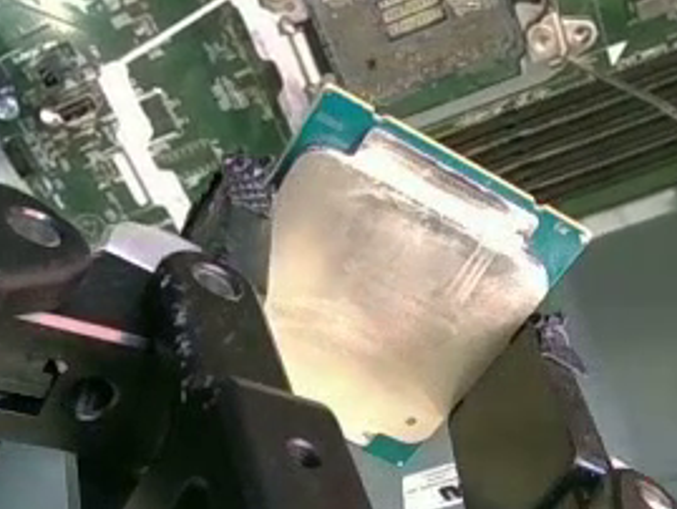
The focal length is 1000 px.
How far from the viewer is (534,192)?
0.349m

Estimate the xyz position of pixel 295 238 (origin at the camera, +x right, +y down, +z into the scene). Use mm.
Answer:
(-6, -2, 142)

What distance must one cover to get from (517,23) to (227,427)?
0.256 m

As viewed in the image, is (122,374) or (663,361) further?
(663,361)

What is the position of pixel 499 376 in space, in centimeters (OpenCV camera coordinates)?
(2.4, 1.8, 14.9)

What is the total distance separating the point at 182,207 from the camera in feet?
1.151

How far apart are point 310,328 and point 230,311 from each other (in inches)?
1.66

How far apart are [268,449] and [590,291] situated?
257mm

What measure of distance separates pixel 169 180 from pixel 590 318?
0.145 metres

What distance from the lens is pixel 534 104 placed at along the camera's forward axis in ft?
1.087

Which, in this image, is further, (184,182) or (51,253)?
(184,182)

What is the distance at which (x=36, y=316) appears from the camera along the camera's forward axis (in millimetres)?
101

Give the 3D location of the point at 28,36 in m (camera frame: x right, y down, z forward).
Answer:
(-0.098, -0.069, 0.322)

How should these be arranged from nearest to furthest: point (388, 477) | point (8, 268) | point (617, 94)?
1. point (8, 268)
2. point (388, 477)
3. point (617, 94)

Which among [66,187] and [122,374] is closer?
[122,374]

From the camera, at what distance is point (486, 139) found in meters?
0.337

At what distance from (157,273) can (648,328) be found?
0.709 ft

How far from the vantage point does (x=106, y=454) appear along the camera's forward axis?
4.21 inches

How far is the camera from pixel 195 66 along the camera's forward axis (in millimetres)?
327

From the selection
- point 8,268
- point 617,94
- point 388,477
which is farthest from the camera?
point 617,94

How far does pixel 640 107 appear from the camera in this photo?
1.087 ft

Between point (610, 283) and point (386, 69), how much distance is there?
0.099 m

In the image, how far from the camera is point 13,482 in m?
0.357
